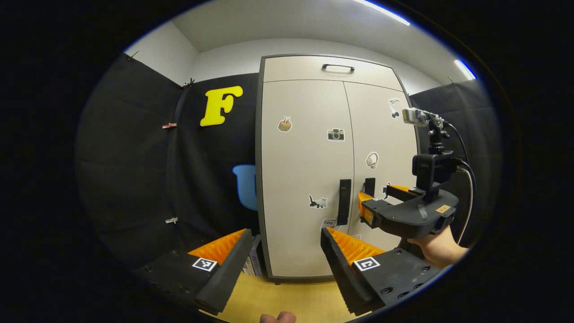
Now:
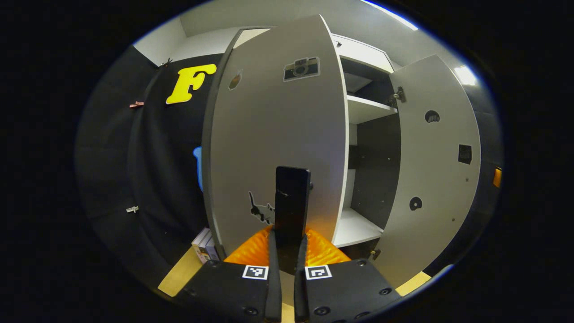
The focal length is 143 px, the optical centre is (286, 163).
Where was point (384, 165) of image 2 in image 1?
hidden
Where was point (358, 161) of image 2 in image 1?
hidden
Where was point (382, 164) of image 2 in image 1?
hidden
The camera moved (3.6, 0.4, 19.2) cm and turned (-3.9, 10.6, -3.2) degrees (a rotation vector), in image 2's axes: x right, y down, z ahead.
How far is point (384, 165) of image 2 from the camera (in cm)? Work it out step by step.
In image 1: hidden, so can't triangulate
Depth ≈ 43.3 cm
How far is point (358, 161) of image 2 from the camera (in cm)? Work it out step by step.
In image 1: hidden, so can't triangulate
Depth ≈ 60.1 cm
